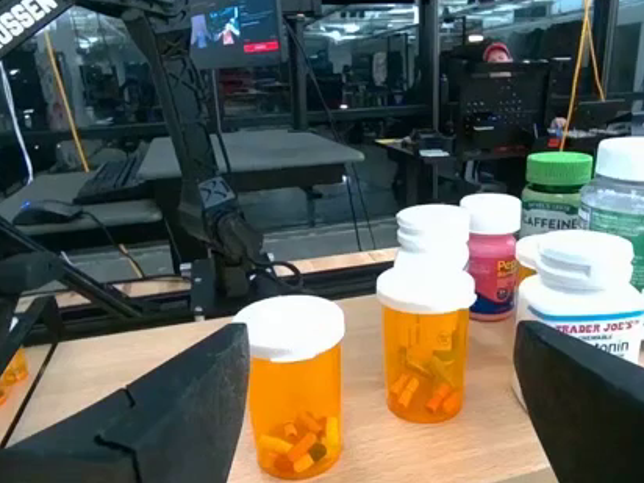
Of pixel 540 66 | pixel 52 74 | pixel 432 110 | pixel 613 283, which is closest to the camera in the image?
pixel 613 283

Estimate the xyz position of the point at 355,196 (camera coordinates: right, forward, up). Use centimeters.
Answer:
(23.9, 354.0, 31.4)

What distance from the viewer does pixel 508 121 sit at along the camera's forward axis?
2.346m

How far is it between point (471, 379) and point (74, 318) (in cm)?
58.6

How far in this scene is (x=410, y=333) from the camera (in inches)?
8.84

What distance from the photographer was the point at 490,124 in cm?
232.8

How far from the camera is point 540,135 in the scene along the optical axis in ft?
7.907

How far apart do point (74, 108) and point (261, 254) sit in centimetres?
298.5

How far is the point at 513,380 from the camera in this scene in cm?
26.2

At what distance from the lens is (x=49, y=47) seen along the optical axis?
9.979 feet

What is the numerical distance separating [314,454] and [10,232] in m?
0.556

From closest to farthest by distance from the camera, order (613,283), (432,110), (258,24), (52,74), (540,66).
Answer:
(613,283) → (258,24) → (540,66) → (52,74) → (432,110)

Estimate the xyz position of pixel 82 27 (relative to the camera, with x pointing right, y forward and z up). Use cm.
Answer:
(-144.9, 313.7, 129.3)

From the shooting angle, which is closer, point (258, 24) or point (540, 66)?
point (258, 24)

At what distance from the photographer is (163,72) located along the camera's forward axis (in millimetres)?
594

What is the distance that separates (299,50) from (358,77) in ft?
7.125

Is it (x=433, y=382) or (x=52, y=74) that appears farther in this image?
(x=52, y=74)

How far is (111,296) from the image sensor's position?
65.1 centimetres

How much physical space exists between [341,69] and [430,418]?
3468 millimetres

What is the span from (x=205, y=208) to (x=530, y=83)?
212.4 centimetres

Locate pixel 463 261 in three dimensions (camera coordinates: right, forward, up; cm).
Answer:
(7.8, 27.6, -1.1)

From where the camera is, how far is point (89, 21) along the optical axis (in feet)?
10.283

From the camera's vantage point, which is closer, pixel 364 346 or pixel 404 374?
pixel 404 374
